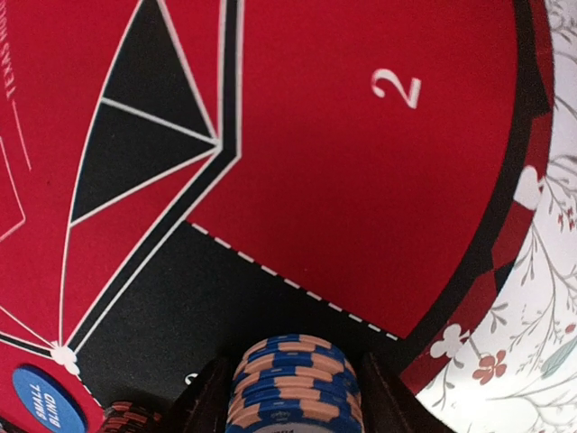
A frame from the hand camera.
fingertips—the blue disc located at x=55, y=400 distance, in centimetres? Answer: about 12.0 cm
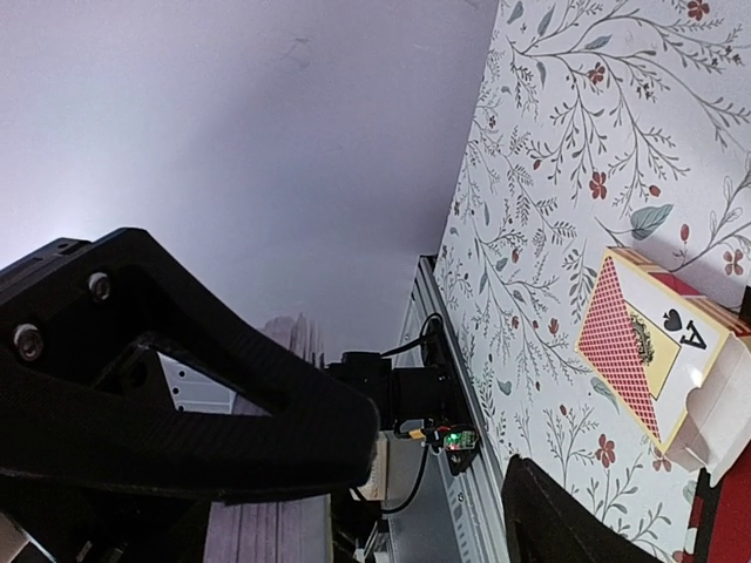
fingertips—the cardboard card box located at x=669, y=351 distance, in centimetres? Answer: about 13.2 cm
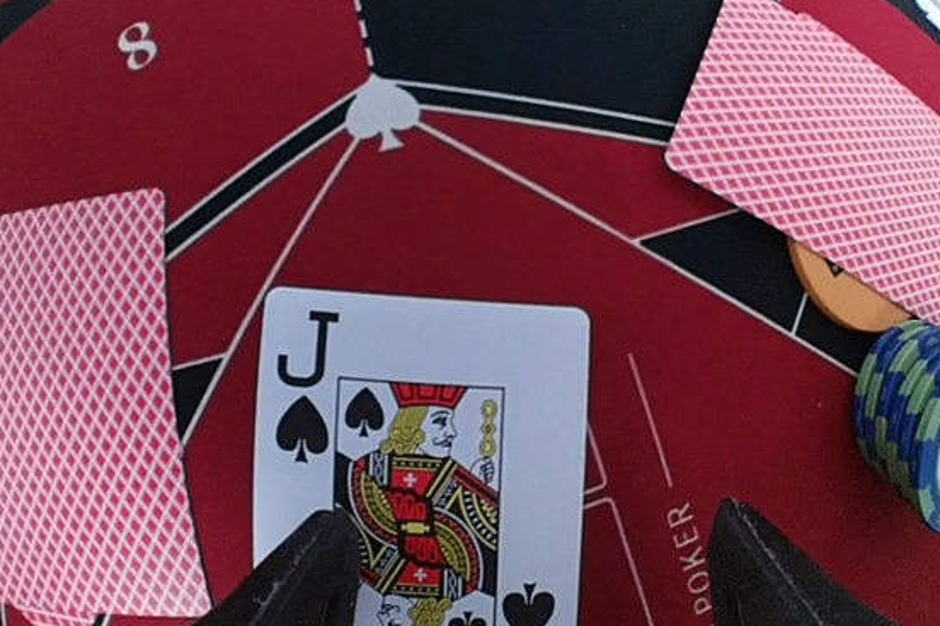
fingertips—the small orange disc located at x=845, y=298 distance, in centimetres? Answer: about 8.7 cm
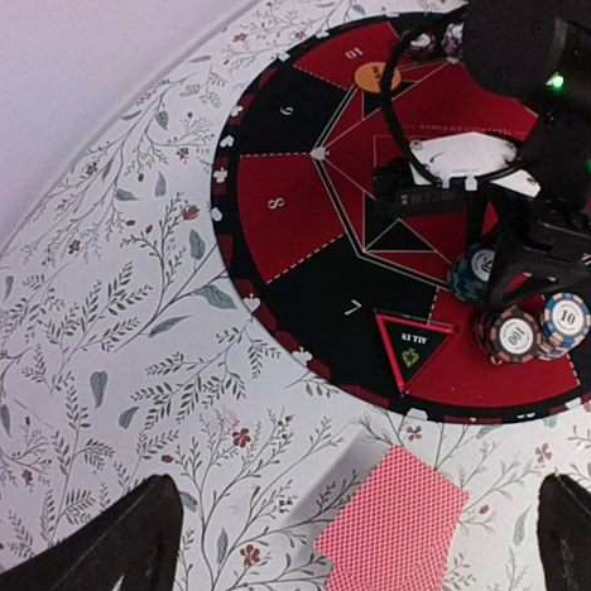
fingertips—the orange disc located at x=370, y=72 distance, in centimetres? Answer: about 43.0 cm
